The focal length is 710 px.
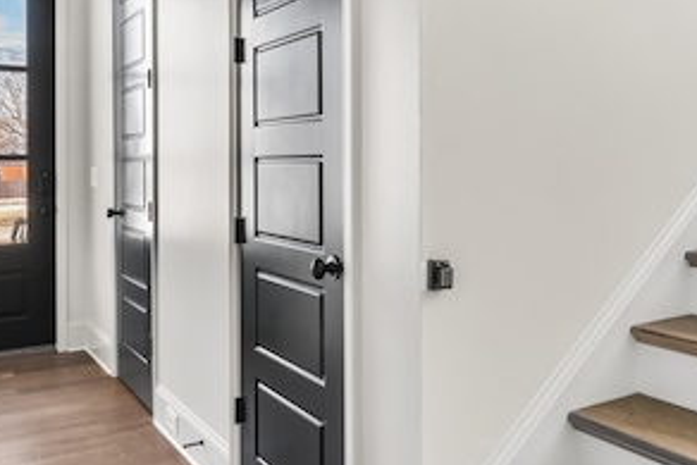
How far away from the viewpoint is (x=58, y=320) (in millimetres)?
4381

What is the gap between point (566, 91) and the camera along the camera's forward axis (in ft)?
5.98

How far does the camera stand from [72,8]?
418 centimetres

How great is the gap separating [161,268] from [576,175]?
196 centimetres

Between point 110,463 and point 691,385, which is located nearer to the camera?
point 691,385

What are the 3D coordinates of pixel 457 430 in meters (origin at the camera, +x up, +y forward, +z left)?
(-0.45, 1.74, -0.25)

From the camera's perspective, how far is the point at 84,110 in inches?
169

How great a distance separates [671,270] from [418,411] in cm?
94

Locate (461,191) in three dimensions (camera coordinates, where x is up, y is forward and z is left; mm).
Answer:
(102, 1662, -263)

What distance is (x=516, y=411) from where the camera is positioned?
1.85 metres

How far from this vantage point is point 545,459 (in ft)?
6.24

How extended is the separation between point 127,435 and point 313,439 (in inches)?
56.0

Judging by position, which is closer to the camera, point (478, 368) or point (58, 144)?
point (478, 368)

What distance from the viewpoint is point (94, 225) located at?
427 centimetres

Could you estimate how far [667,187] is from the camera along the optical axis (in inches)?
82.9

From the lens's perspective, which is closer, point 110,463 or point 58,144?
point 110,463

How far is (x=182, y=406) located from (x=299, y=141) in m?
1.46

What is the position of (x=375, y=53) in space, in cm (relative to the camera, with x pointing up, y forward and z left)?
(44, 170, -7)

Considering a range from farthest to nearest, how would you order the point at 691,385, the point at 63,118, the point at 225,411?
the point at 63,118, the point at 225,411, the point at 691,385

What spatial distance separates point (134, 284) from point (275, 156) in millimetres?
1707

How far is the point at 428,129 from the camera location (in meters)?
1.59

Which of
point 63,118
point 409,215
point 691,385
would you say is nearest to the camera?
point 409,215

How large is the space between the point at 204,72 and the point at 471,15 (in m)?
1.31
